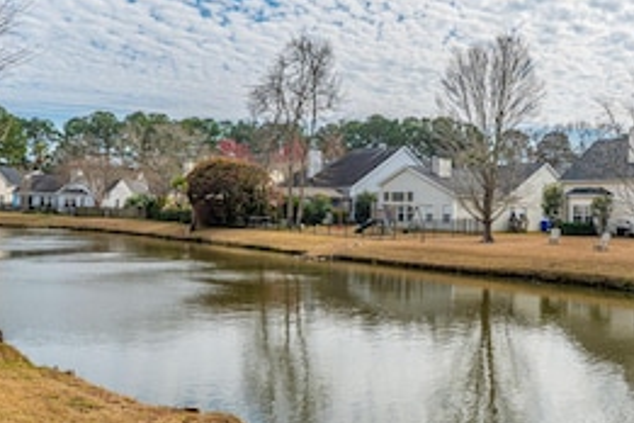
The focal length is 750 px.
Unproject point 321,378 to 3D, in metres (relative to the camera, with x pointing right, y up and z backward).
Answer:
(0.07, -2.40, -10.71)

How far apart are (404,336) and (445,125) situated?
23229 millimetres

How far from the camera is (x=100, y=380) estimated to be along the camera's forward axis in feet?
33.6

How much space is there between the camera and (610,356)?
40.9 ft

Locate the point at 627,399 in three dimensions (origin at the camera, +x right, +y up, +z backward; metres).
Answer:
(4.05, -2.46, -9.61)

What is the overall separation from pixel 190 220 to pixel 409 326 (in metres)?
34.4

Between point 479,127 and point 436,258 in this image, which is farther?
point 479,127

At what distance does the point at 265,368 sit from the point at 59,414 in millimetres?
4549

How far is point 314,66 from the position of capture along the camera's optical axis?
155 ft

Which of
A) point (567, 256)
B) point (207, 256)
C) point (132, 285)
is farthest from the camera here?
point (207, 256)

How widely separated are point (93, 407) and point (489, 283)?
1793cm

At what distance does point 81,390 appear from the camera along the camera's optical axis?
8376 mm

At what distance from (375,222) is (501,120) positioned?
10144 millimetres

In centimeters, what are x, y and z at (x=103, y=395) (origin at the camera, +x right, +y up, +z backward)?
(-240, -207, -840)

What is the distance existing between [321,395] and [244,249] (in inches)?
1074

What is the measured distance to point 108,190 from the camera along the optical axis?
6684 centimetres

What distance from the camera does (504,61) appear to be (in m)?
34.3

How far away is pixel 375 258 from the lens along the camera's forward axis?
1152 inches

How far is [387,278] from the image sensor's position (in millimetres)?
25019

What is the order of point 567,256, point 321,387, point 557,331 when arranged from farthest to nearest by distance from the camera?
point 567,256
point 557,331
point 321,387

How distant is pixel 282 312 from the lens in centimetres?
1695

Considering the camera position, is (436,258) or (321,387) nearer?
(321,387)

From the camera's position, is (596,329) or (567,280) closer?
(596,329)
